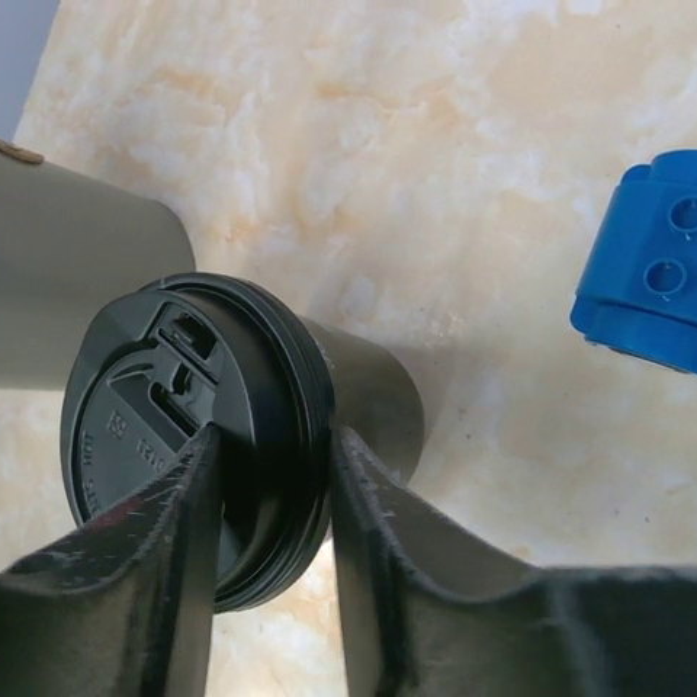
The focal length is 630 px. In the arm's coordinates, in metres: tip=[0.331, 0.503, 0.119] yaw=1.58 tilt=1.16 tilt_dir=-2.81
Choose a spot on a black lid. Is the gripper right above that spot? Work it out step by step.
Black lid: at (198, 355)
Spot straight below the gripper: (278, 439)
Error right in the image ~ -0.016 m
Error up in the image ~ 0.020 m
Image right, in the arm's axes = (cos(yaw), sin(yaw)) = (cos(1.58), sin(1.58)) = (-0.009, 1.000)
Image up, in the arm's axes = (-sin(yaw), cos(yaw)) = (-1.000, -0.009)
Move = error right * image right + error up * image up = -0.016 * (-0.009, 1.000) + 0.020 * (-1.000, -0.009) = (-0.020, -0.016) m
New position = tip + move = (0.331, 0.503) + (-0.020, -0.016) = (0.311, 0.487) m
Length of the move = sqrt((-0.020)**2 + (-0.016)**2) = 0.026 m
Lined up (within 0.02 m)? 0.026 >= 0.02, so no
